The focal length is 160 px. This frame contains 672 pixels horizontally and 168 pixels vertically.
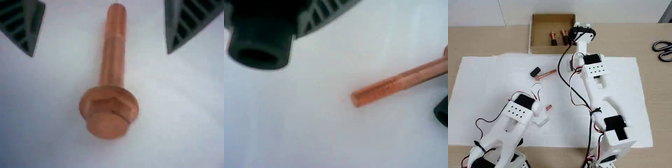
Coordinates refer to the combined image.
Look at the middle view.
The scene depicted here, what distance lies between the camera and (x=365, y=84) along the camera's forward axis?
199 mm

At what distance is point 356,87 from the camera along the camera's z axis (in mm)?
200

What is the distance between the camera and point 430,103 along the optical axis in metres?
0.187

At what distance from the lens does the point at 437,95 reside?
18.6 centimetres
